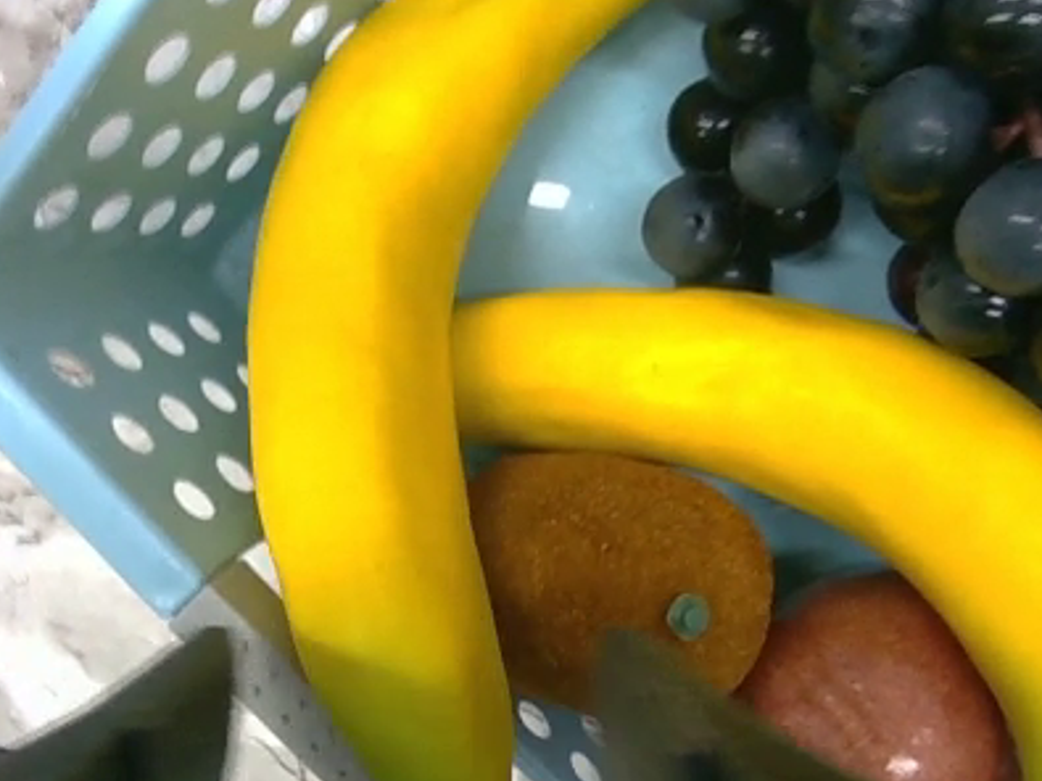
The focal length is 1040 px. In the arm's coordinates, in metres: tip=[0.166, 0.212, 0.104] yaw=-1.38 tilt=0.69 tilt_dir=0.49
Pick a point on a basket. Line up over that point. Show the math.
Basket: pixel (85, 270)
Going straight down, the gripper lands at: (422, 639)
Error right in the picture ≈ -0.068 m
Error up in the picture ≈ 0.053 m
Picture right, in the arm's axes = (cos(yaw), sin(yaw)) = (cos(-1.38), sin(-1.38)) = (0.190, -0.982)
Picture up, in the arm's axes = (-sin(yaw), cos(yaw)) = (0.982, 0.190)
Move = error right × picture right + error up × picture up = -0.068 × (0.190, -0.982) + 0.053 × (0.982, 0.190) = (0.039, 0.077) m
Target = tip + move = (0.166, 0.212) + (0.039, 0.077) = (0.205, 0.289) m
Length of the move = √(0.039² + 0.077²) = 0.086 m
Already lined up (within 0.02 m)? 0.086 ≥ 0.02, so no
